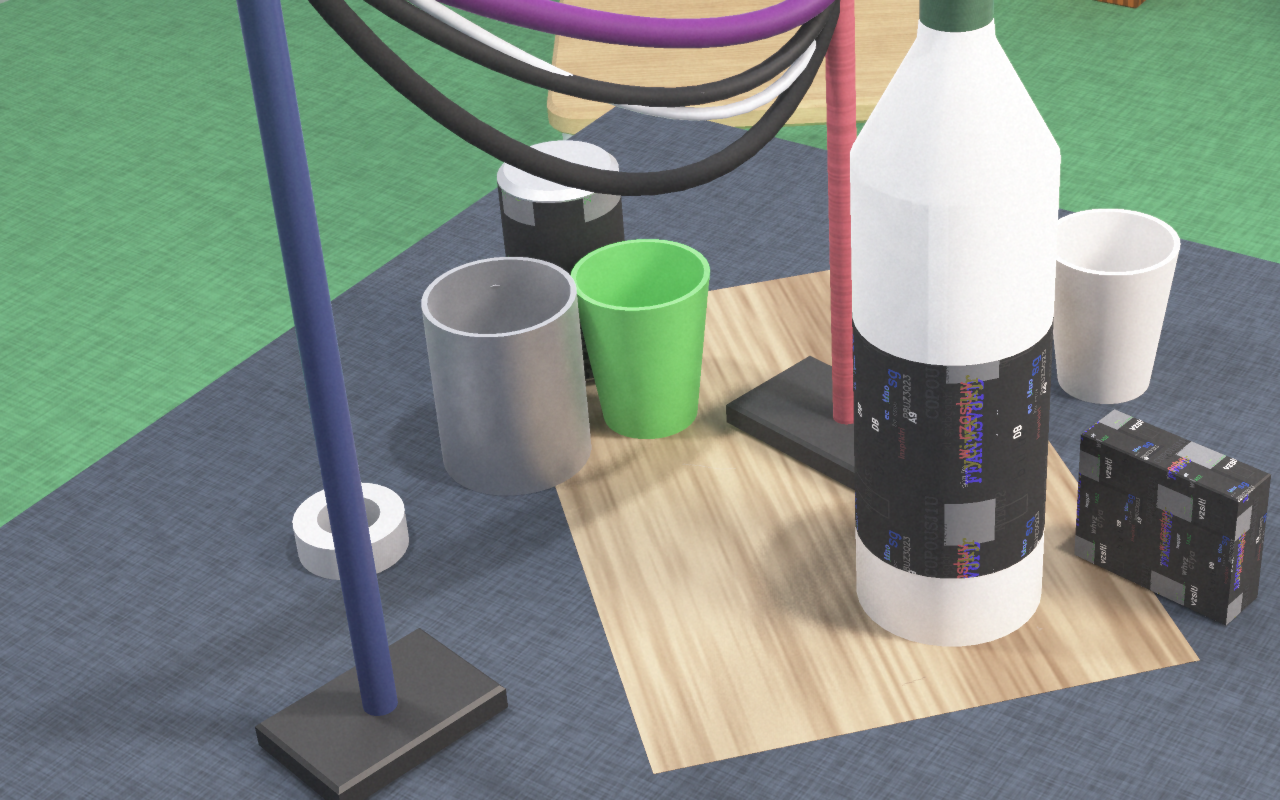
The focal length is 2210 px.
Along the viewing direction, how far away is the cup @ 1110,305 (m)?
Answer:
1.14 m
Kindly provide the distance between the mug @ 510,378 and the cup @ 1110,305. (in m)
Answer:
0.31 m
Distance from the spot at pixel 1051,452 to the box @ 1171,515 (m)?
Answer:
0.14 m
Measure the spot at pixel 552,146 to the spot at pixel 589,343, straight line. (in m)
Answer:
0.12 m
